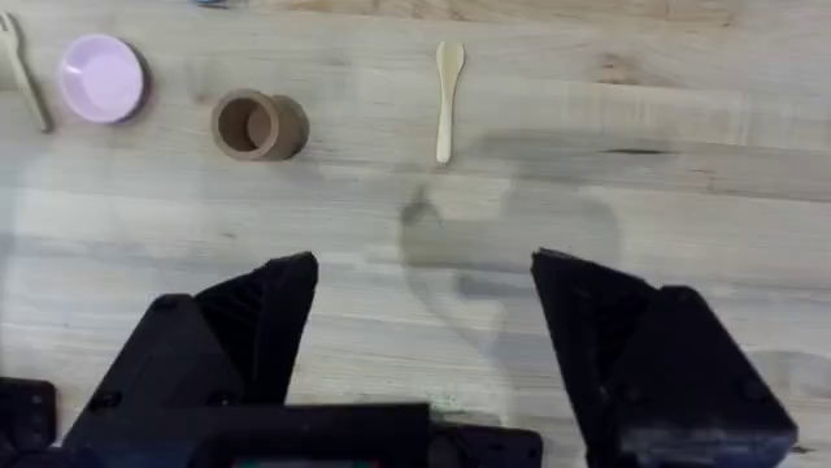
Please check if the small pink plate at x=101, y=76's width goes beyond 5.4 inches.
no
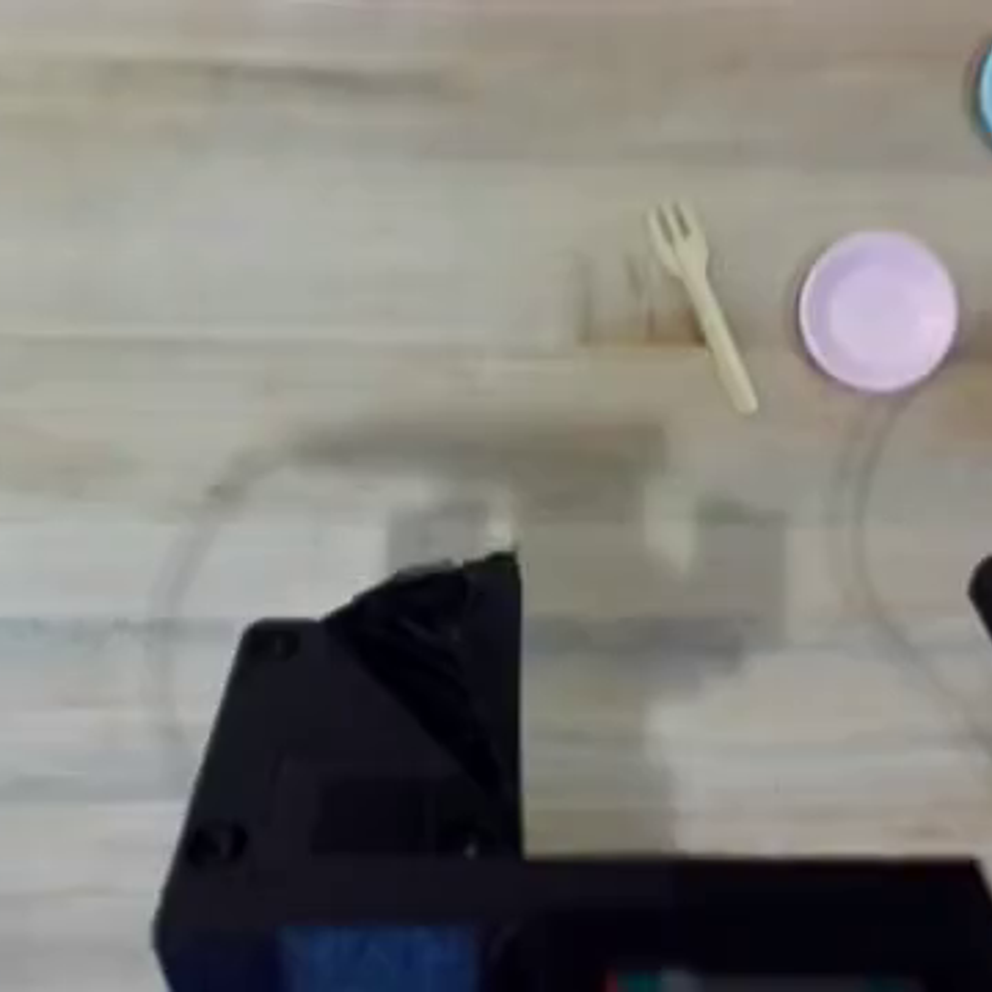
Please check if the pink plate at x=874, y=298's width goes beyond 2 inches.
yes
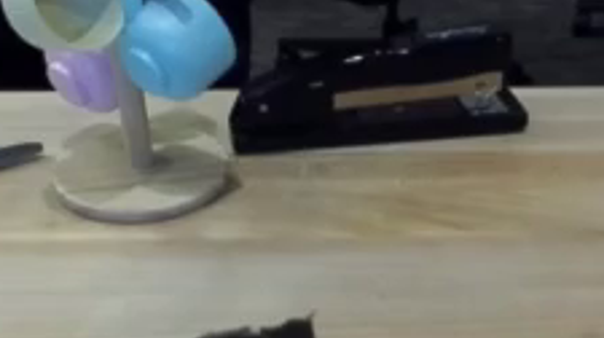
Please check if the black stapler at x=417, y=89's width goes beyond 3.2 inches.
no
